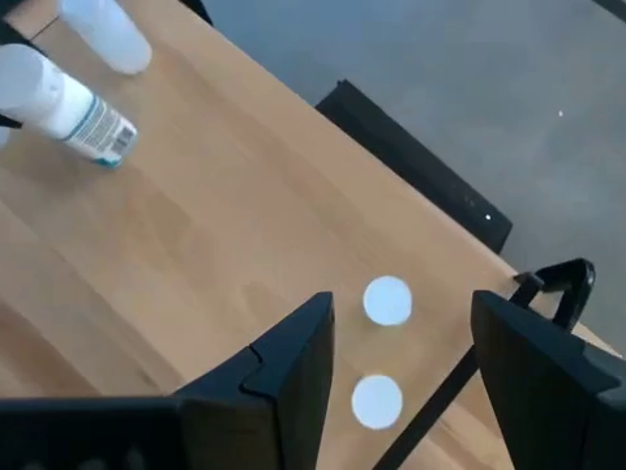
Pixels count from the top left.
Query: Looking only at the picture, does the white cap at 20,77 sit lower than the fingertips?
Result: no
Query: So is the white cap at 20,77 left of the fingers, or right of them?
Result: left
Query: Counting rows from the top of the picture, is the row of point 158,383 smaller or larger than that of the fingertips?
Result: larger
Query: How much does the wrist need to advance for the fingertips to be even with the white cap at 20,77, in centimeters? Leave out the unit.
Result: 14.8
